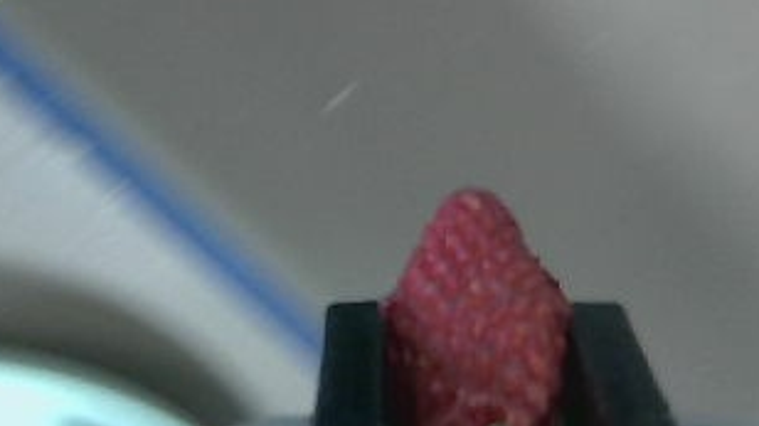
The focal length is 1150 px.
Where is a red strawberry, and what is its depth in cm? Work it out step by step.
Location: (471, 313)
Opposite edges: (385, 326), (565, 326)
Span in the image = 565 − 385 = 180 px
Physical span ≈ 2.3 cm
Distance from the camera = focal length × physical span ÷ span in the image = 1150 × 2.3 ÷ 180 = 14.7 cm
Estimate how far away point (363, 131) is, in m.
0.268
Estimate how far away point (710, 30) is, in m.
0.275
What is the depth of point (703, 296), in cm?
31.1
